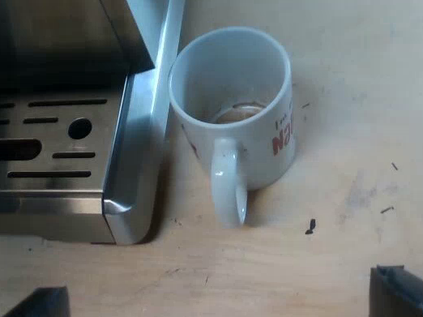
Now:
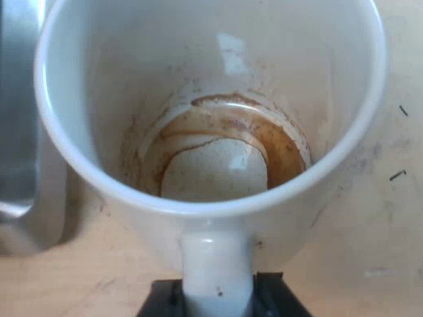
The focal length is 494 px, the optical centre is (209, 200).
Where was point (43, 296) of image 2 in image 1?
[130, 277]
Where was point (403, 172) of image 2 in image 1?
[392, 208]
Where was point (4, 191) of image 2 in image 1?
[117, 194]
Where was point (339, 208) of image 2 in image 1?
[343, 230]
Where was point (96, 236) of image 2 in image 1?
[169, 239]
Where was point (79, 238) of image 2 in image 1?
[157, 239]
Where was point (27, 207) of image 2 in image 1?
[129, 207]
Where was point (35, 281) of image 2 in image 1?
[125, 267]
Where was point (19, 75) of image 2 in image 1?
[133, 128]
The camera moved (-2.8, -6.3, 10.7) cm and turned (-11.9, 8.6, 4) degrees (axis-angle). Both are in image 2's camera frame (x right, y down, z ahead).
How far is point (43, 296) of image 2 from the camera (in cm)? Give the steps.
In image 1: (130, 277)
Lens distortion: small
With the camera's turn undone = (130, 277) rotated by (11.9, -8.6, -4) degrees = (55, 183)
Disparity in y = 183 - 296 = -113 px
Pixels from centre = 183 - 200 = -17 px
Depth = (focal length * move down - pixels from centre * move ahead) / disparity = (494 * (-6.3) - (-17) * 10.7) / (-113) = (-3112.2 - (-181.9)) / (-113) = -2930.3 / (-113) = 25.9 cm
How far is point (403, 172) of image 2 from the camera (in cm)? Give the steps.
In image 1: (392, 208)
Lens distortion: small
With the camera's turn undone = (392, 208) rotated by (11.9, -8.6, -4) degrees = (311, 96)
Disparity in x = 311 - 403 = -92 px
Pixels from centre = 311 - 209 = 102 px
Depth = (focal length * move right - pixels from centre * move ahead) / disparity = (494 * (-2.8) - 102 * 10.7) / (-92) = (-1383.2 - 1091.4) / (-92) = -2474.6 / (-92) = 26.9 cm
